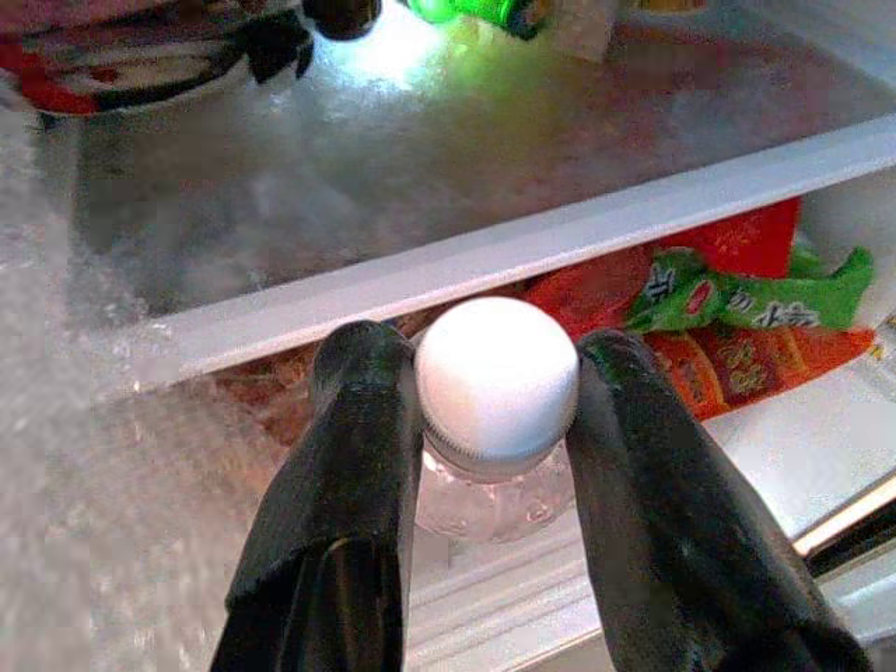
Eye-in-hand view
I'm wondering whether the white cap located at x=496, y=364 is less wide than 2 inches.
Yep

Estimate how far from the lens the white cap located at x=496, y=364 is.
Around 0.087 metres

